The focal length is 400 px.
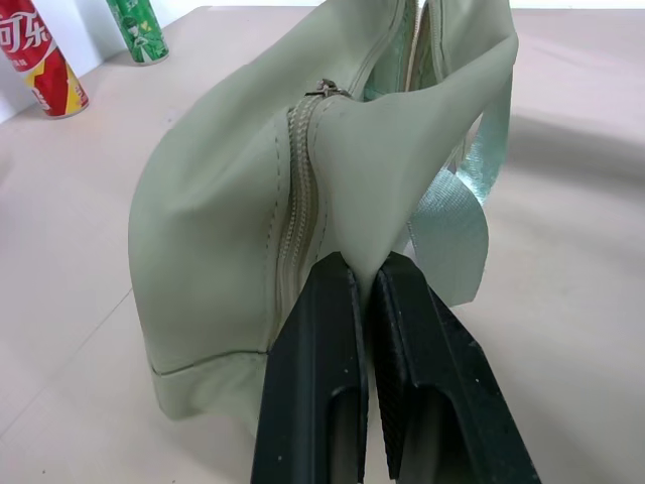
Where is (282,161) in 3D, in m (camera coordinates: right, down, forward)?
(-0.010, -0.020, 0.100)

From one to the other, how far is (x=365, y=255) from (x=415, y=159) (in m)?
0.023

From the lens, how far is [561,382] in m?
0.197

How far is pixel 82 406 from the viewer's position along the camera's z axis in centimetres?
23.2

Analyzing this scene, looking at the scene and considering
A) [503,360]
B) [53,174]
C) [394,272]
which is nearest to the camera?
[394,272]

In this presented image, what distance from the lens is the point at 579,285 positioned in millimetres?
235

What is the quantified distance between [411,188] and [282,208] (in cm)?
3.6

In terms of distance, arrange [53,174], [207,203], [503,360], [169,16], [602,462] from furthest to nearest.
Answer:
[169,16] → [53,174] → [503,360] → [602,462] → [207,203]

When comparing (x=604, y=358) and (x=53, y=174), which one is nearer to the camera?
(x=604, y=358)

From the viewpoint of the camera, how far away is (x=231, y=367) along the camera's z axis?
0.126 metres

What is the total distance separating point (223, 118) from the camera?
0.109m

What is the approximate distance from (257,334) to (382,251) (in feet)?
0.180

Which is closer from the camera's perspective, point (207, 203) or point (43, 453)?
point (207, 203)

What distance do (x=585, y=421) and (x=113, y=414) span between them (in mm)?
247

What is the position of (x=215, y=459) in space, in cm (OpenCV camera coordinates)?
(-5.4, 10.8, 19.7)

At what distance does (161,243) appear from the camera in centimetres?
10.4

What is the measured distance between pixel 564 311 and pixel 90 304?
1.032 feet

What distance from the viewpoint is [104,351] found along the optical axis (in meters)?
0.257

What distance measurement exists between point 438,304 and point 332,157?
42 mm

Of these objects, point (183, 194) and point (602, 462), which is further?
point (602, 462)

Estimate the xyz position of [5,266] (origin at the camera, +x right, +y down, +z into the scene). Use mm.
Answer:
(-269, 20, 331)

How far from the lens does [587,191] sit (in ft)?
0.961

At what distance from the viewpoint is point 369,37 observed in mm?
128
